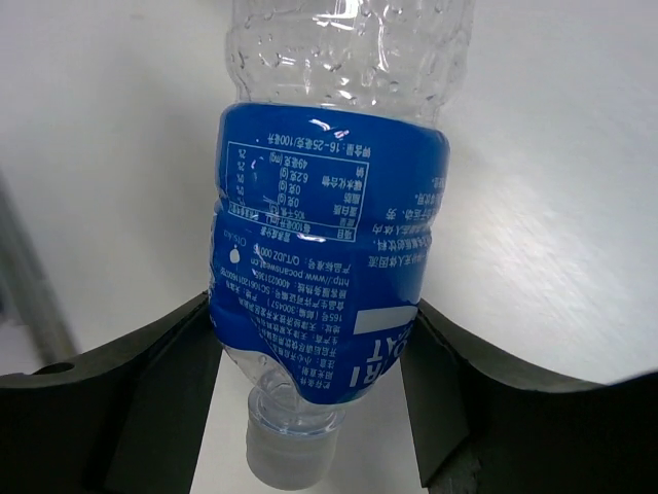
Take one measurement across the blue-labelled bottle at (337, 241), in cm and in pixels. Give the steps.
Actual size: about 5.6 cm
Endpoints: (213, 230), (428, 249)
Size in the image = sqrt((428 - 213)^2 + (249 - 230)^2) = 216 px
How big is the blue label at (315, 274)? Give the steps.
Actual size: about 6.7 cm
Endpoints: (299, 391), (338, 112)
Size in the image = sqrt((338 - 299)^2 + (391 - 112)^2) = 282 px
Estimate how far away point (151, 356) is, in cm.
8.5
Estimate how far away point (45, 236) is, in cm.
37.2
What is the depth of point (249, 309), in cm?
9.9
